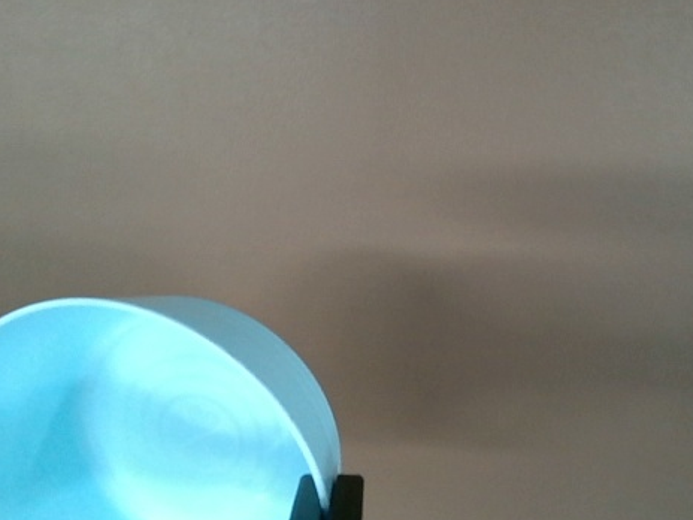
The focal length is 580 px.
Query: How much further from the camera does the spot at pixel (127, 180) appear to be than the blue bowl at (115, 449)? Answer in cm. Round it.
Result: 14
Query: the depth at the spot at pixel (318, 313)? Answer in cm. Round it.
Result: 34
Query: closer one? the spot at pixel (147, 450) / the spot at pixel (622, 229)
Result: spot at pixel (147, 450)
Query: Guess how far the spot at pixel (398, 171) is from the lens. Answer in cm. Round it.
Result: 32
